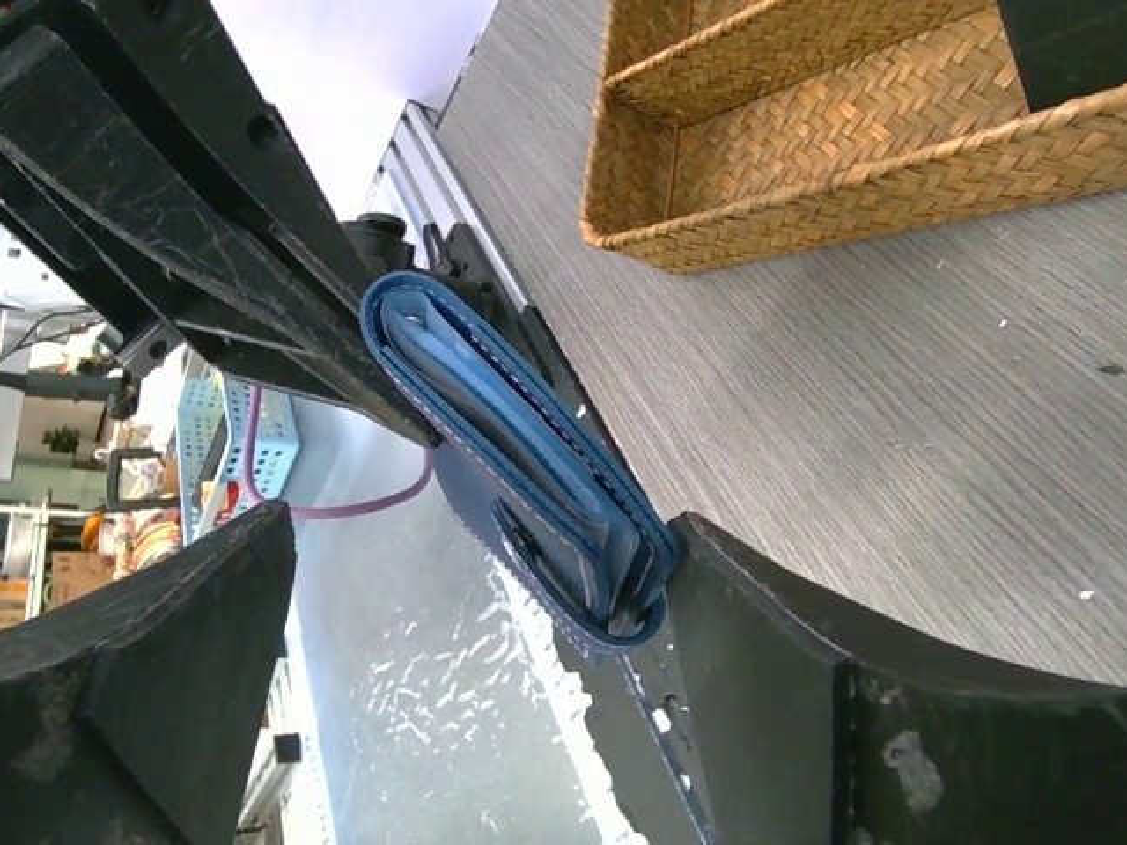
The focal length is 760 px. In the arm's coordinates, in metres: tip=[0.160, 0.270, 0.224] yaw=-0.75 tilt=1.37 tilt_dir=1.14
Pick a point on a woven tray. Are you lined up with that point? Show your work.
Woven tray: at (798, 136)
Going straight down, the gripper lands at: (995, 580)
Offset right in the image ≈ -0.041 m
Offset up in the image ≈ 0.207 m
Image right, in the arm's axes = (cos(yaw), sin(yaw)) = (cos(-0.75), sin(-0.75)) = (0.732, -0.682)
Image up, in the arm's axes = (-sin(yaw), cos(yaw)) = (0.682, 0.732)
Move = offset right * image right + offset up * image up = -0.041 * (0.732, -0.682) + 0.207 * (0.682, 0.732) = (0.111, 0.179) m
Goal = tip + move = (0.160, 0.270) + (0.111, 0.179) = (0.271, 0.449) m
Length of the move = sqrt(0.111^2 + 0.179^2) = 0.211 m
Lined up (within 0.02 m)? 0.211 >= 0.02, so no
